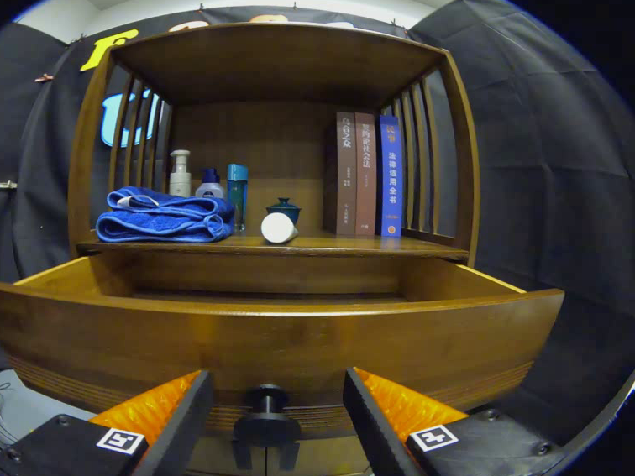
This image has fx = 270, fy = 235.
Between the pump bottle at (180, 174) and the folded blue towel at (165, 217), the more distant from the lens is the pump bottle.
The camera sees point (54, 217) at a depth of 75.8 cm.
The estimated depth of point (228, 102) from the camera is 59.2 cm.
